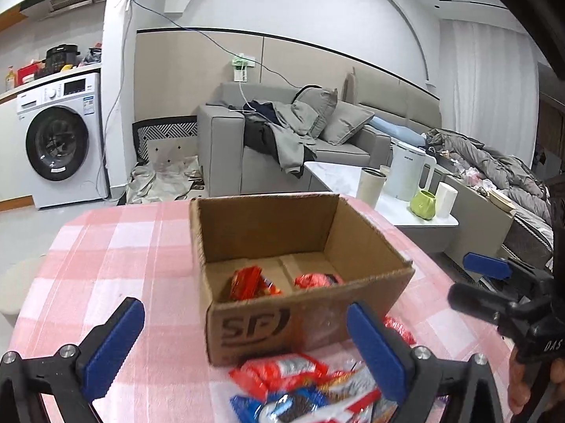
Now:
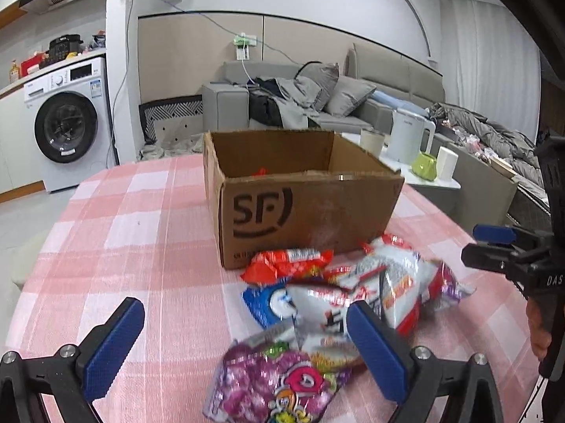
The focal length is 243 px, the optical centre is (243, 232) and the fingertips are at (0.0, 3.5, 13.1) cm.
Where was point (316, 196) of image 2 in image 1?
[316, 308]
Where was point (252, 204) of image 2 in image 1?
[244, 323]
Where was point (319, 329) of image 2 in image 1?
out of view
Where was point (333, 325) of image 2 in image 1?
out of view
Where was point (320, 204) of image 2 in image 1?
[319, 314]
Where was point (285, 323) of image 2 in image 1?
out of view
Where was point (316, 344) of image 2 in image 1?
out of view
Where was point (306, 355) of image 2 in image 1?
out of view
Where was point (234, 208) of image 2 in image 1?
[223, 327]
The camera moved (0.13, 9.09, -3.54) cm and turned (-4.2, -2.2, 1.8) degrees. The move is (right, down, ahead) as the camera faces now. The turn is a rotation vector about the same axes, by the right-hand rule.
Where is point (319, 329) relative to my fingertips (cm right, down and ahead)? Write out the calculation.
Match in image 1: out of view, so can't triangulate
Depth ≈ 17.3 cm
Right of the camera ≈ 6.0 cm
Down from the camera ≈ 7.6 cm
From the fingertips = (right, down, depth) - fingertips = (6.0, 7.6, 17.3) - (0.0, 3.5, 13.1) = (6.0, 4.1, 4.2) cm
Between the fingers? no
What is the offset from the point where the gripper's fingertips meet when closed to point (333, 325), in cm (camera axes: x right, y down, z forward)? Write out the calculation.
Match in image 1: out of view, so can't triangulate
Depth ≈ 17.1 cm
Right of the camera ≈ 7.0 cm
Down from the camera ≈ 7.3 cm
From the fingertips = (right, down, depth) - fingertips = (7.0, 7.3, 17.1) - (0.0, 3.5, 13.1) = (7.0, 3.8, 4.0) cm
Between the fingers? no
